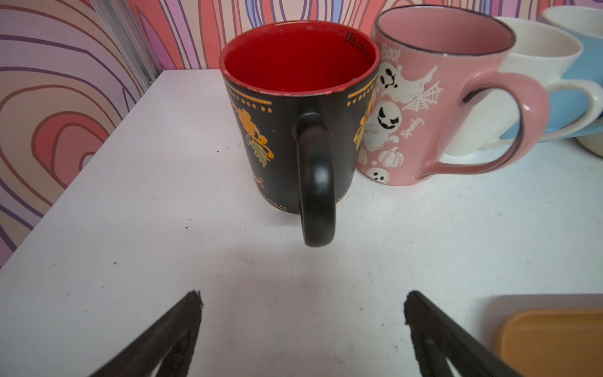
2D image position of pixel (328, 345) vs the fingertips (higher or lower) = lower
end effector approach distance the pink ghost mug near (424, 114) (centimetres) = 8.7
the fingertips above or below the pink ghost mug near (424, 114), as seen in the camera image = below
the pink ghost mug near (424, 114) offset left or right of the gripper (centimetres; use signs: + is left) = -8.3
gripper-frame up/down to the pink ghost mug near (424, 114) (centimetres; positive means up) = 6.4
